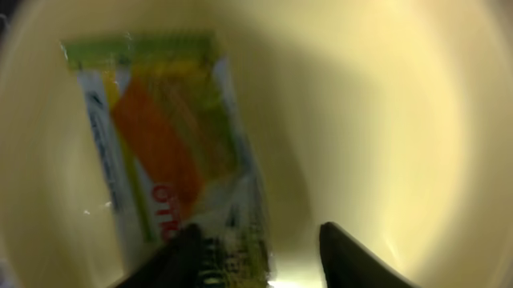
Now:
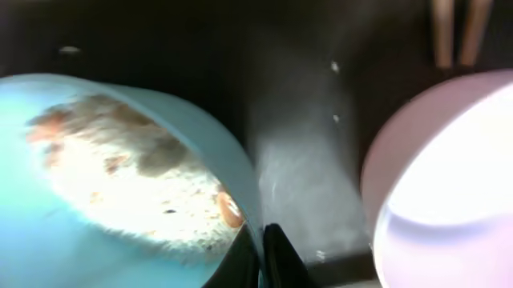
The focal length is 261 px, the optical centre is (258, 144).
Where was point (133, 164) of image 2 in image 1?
out of view
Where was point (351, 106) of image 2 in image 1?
out of view
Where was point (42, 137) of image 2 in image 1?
out of view
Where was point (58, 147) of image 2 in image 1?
out of view
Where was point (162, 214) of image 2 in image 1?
out of view
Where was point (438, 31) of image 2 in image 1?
out of view
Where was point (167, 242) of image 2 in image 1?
out of view
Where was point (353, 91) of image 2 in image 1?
out of view
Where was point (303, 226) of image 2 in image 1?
out of view
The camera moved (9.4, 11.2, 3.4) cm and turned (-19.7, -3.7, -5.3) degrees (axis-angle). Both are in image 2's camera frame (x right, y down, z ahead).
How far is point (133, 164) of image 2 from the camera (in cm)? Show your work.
Match in image 1: out of view, so can't triangulate
Estimated depth ≈ 11.9 cm
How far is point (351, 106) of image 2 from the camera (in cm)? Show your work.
Match in image 1: out of view, so can't triangulate
Estimated depth ≈ 11.9 cm
